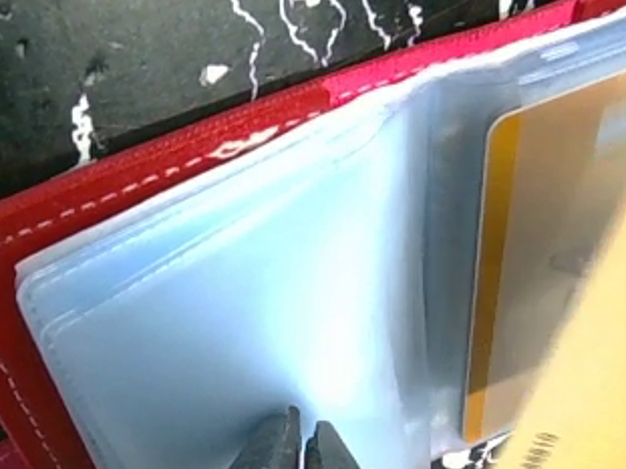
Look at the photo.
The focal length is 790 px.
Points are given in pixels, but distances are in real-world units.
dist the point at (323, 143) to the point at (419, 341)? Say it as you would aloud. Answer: Five centimetres
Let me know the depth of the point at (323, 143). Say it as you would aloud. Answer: Eleven centimetres
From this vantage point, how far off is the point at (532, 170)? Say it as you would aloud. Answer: Thirteen centimetres
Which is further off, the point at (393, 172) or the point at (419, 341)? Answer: The point at (419, 341)
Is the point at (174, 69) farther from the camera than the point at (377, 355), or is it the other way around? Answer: The point at (377, 355)
